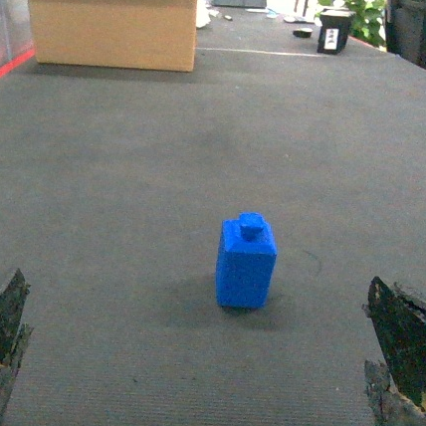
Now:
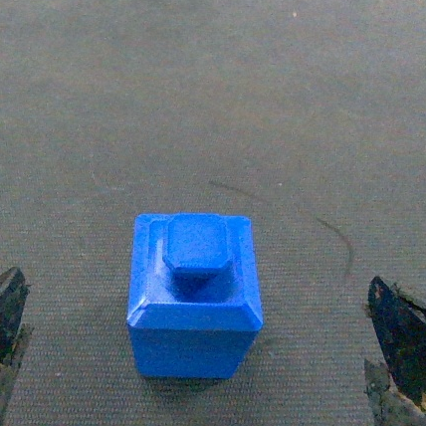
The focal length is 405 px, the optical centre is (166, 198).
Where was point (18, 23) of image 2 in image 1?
[122, 152]
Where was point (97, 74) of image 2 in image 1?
[174, 180]
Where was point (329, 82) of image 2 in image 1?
[309, 190]
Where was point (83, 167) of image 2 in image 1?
[175, 222]
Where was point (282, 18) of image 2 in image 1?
[280, 156]
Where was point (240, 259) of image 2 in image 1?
[266, 232]
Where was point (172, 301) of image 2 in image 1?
[242, 242]
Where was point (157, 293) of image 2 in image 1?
[236, 238]
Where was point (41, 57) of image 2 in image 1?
[140, 170]
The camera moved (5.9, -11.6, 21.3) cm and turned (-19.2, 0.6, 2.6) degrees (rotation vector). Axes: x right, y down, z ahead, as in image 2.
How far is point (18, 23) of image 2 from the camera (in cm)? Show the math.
Match in image 1: (122, 152)
Lens distortion: small
With the camera's turn undone = (122, 152) rotated by (19.2, -0.6, -2.6) degrees = (107, 6)
Disparity in x = 107 - 18 = 89 px
Pixels from centre = 107 - 166 = -59 px
Depth = (focal length × move right - pixels from centre × move ahead) / disparity = (405 × 5.9 - (-59) × 21.3) / 89 = (2389.5 - (-1256.7)) / 89 = 3646.2 / 89 = 41.0 cm
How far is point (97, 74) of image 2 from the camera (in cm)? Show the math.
Match in image 1: (174, 180)
Lens distortion: small
With the camera's turn undone = (174, 180) rotated by (19.2, -0.6, -2.6) degrees = (166, 36)
Disparity in x = 166 - 97 = 69 px
Pixels from centre = 166 - 166 = 0 px
Depth = (focal length × move right - pixels from centre × move ahead) / disparity = (405 × 5.9 - 0 × 21.3) / 69 = (2389.5 - 0) / 69 = 2389.5 / 69 = 34.6 cm
